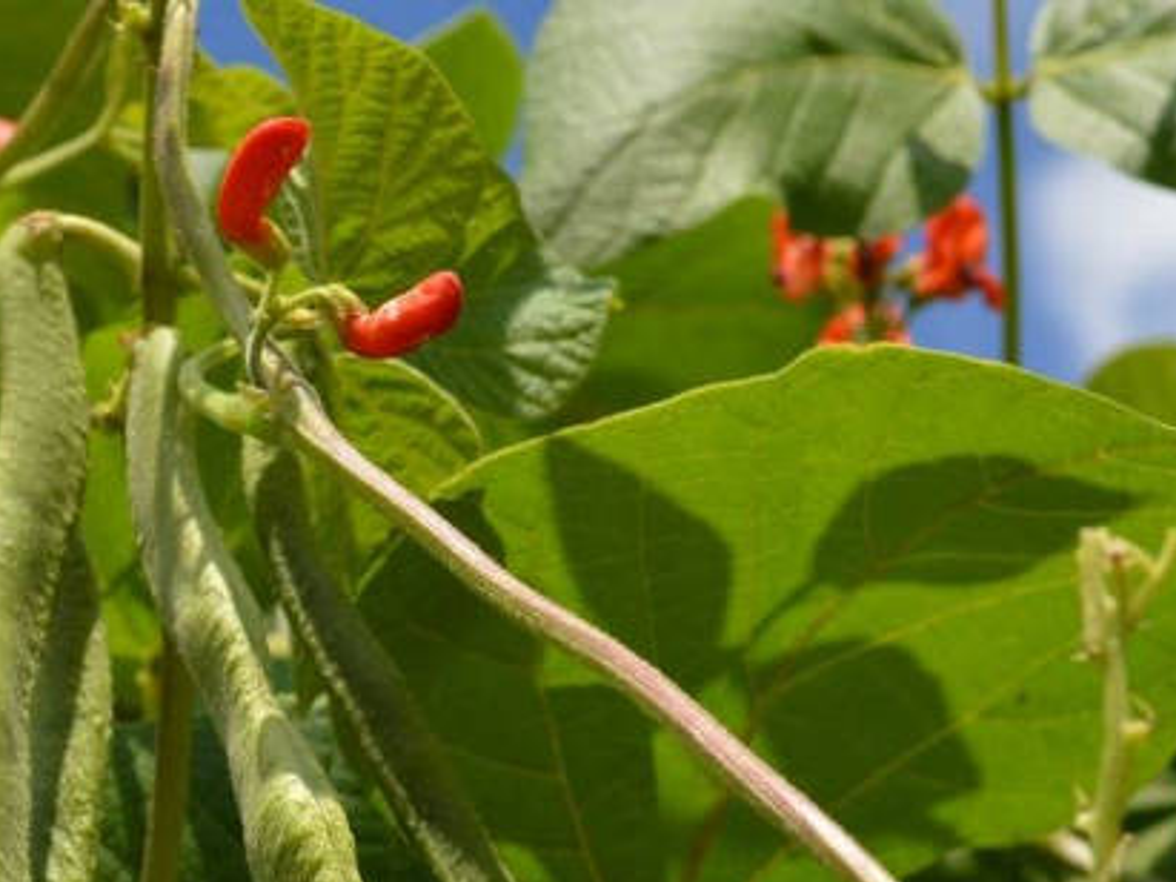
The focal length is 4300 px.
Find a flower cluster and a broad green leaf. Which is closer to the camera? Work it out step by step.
Flower cluster: at (879, 273), depth ~ 101.6 cm
Broad green leaf: at (802, 634), depth ~ 68.7 cm
Comparison: 68.7 < 101.6
Closer to the camera: broad green leaf
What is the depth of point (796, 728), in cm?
70.1
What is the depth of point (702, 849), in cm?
71.8
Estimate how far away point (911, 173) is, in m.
0.917
